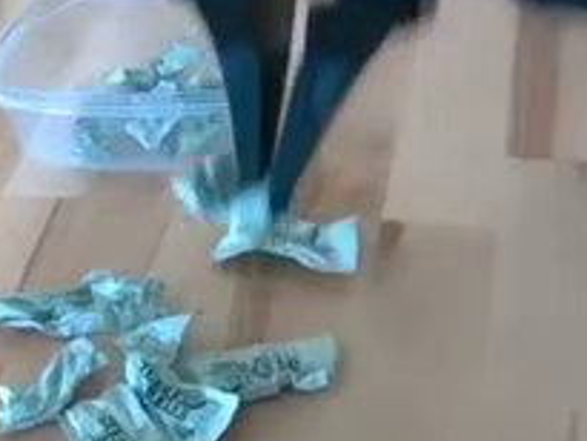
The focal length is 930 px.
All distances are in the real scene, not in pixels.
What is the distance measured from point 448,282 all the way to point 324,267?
0.149 feet

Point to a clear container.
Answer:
[104, 84]

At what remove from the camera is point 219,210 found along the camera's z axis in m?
0.41

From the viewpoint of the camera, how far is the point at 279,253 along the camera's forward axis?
0.38 m

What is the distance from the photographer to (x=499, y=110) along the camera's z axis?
45.0cm

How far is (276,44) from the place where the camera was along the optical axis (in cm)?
31.3

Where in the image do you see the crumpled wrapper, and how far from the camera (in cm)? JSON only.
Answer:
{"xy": [290, 241], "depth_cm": 38.5}

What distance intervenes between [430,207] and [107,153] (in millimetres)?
144

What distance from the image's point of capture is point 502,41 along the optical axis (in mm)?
488

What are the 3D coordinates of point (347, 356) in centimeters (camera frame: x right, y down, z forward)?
(1.9, 5.0, 35.1)

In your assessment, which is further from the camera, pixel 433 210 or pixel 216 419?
pixel 433 210

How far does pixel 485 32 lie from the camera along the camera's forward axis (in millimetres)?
495

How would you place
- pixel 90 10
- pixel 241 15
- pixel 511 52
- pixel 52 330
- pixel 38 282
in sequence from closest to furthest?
pixel 241 15
pixel 52 330
pixel 38 282
pixel 511 52
pixel 90 10

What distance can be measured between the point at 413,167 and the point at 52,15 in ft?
0.69

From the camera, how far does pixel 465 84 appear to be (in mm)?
466

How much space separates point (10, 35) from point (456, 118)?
0.702 ft

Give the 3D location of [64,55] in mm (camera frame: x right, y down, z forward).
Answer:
(-123, -89, 499)

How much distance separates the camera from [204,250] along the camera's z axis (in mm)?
395

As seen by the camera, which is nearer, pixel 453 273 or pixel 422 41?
pixel 453 273
